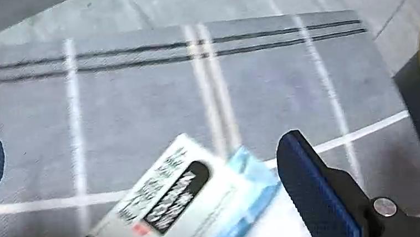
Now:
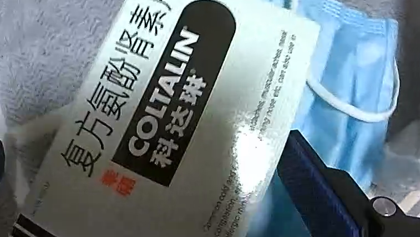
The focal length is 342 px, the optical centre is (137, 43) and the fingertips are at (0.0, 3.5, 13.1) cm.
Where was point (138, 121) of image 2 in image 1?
[156, 206]
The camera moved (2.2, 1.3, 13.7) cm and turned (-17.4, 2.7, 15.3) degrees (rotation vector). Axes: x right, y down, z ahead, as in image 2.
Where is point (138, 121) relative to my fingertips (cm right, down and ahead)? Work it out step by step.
Same point in image 1: (156, 206)
Lens distortion: too large to triangulate
Depth by eye ≈ 10.6 cm
Right of the camera = (x − centre x) × depth ÷ focal length = (138 − 137) × 10.6 ÷ 342 = 0.0 cm
Down from the camera = (y − centre y) × depth ÷ focal length = (121 − 43) × 10.6 ÷ 342 = 2.4 cm
Offset = (right, down, depth) − fingertips = (0.0, 2.4, 10.6) − (0.0, 3.5, 13.1) = (0.0, -1.1, -2.5) cm
Between the fingers? maybe
